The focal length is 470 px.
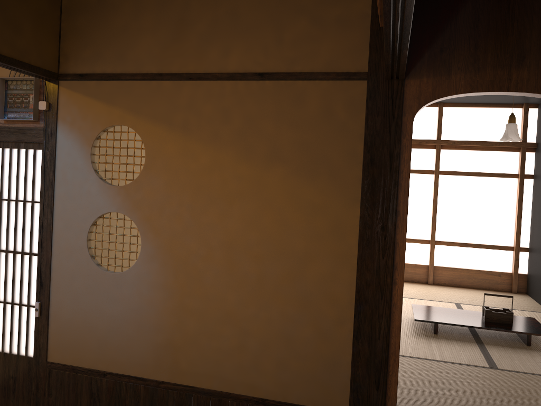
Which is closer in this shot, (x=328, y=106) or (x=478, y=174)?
(x=328, y=106)

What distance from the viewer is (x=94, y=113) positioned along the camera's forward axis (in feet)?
10.6

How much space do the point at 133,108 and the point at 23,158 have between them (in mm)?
2657

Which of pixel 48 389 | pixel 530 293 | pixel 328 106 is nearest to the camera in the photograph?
pixel 328 106

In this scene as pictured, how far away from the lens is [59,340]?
3.33 m

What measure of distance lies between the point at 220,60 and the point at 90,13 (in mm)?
1030

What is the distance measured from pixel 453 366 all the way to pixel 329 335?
4.65 feet

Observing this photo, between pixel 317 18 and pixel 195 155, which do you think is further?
pixel 195 155

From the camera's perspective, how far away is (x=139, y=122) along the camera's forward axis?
316cm

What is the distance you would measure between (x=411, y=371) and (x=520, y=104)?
4.51 metres

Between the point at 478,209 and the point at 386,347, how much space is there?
8709 mm

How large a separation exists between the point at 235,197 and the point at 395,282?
111 centimetres

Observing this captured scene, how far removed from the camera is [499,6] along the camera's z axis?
2605mm

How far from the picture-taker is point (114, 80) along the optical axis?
10.5 feet

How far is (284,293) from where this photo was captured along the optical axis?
292 centimetres

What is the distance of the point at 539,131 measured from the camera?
20.5ft

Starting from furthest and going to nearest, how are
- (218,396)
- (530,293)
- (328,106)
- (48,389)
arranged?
1. (530,293)
2. (48,389)
3. (218,396)
4. (328,106)

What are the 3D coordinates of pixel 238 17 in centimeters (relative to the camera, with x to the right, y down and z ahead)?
(-21, -110, 298)

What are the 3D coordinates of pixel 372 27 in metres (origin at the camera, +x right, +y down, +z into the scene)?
(0.60, -0.96, 2.77)

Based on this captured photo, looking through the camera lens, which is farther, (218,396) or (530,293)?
(530,293)

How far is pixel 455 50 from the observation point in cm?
266

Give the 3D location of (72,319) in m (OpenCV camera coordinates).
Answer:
(-1.39, 0.91, 3.30)

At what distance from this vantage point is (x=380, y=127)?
2760mm
